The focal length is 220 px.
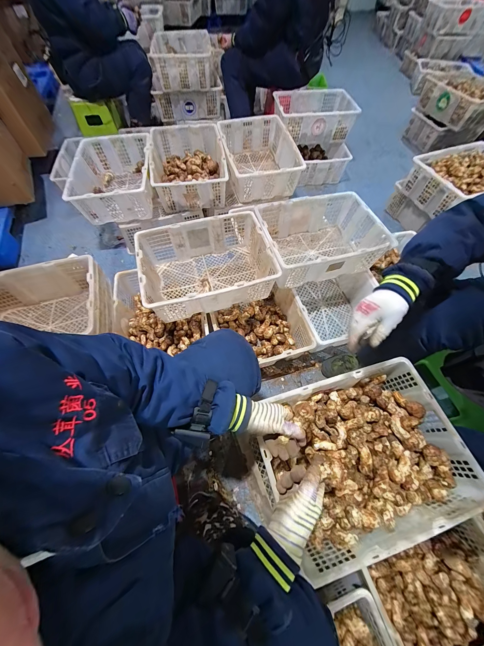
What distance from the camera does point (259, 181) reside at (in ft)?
3.740

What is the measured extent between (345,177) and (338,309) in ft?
3.813

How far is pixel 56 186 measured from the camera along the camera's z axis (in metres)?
1.361

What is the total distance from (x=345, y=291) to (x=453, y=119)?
1655mm

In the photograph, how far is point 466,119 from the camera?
1.503 m

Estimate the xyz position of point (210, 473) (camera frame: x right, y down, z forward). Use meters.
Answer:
(-0.112, 0.527, 0.782)

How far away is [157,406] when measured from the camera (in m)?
0.386

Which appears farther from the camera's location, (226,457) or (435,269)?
(226,457)

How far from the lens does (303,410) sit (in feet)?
1.482

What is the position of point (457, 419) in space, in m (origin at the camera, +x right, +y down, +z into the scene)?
(0.794, 0.356, 0.824)

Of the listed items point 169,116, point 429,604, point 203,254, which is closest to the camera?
point 429,604

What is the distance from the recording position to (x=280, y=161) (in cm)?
137.6

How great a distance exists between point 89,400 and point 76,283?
35.51 inches

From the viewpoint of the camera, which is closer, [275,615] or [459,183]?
[275,615]

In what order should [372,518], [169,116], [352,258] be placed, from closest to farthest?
1. [372,518]
2. [352,258]
3. [169,116]

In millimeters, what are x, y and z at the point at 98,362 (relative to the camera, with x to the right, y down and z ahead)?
(-193, 54, 302)

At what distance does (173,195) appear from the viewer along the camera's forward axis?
1099 millimetres

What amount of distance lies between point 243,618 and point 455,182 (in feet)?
5.624

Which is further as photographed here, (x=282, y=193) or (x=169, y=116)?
(x=169, y=116)

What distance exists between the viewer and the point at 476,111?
151.3 cm

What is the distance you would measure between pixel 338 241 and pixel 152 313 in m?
0.955

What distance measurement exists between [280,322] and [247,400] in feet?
1.990

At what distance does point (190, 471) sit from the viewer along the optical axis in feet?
2.591
